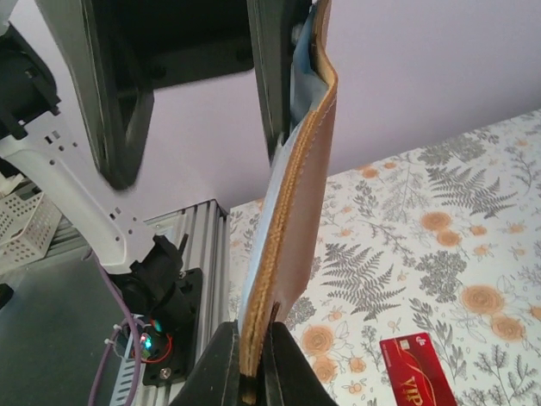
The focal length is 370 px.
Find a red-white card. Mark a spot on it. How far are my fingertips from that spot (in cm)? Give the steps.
Where the fingertips would meet: at (257, 341), depth: about 9.5 cm
Red-white card: at (421, 390), depth: about 37.1 cm
Ahead = object depth - fingertip depth = 37.1 - 9.5 = 27.6 cm
Right of the fingertips: about 17.2 cm
Down from the fingertips: about 14.8 cm
Straight-line distance = sqrt(ahead^2 + right^2 + down^2) = sqrt(27.6^2 + 17.2^2 + 14.8^2) = 35.7 cm
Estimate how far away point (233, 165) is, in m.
0.760
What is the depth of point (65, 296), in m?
0.714
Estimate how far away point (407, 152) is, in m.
0.698
